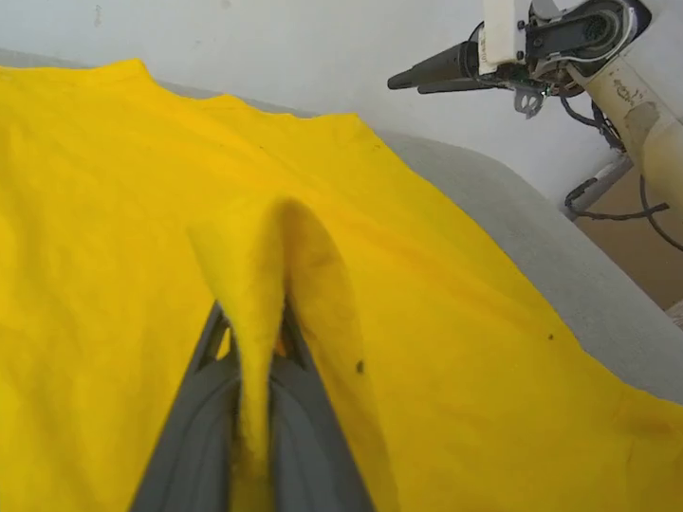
[INFO] more distant of point (586, 411) / point (414, 226): point (414, 226)
[INFO] garment pixel: (119, 214)
